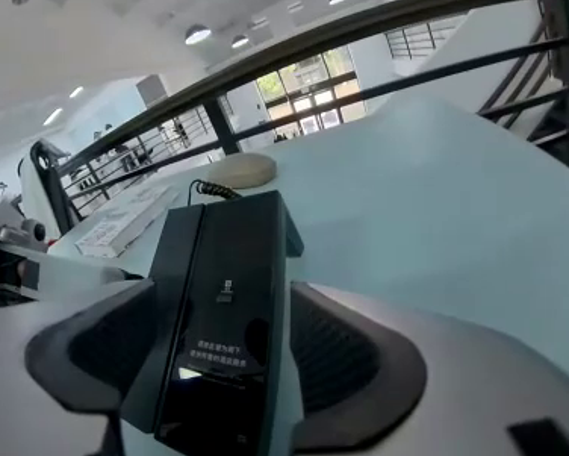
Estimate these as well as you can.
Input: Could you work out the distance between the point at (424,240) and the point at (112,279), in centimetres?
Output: 28.2
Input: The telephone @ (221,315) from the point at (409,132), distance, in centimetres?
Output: 46.9
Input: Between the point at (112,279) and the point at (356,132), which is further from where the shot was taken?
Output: point at (356,132)
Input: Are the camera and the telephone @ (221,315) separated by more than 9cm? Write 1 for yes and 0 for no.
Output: 1
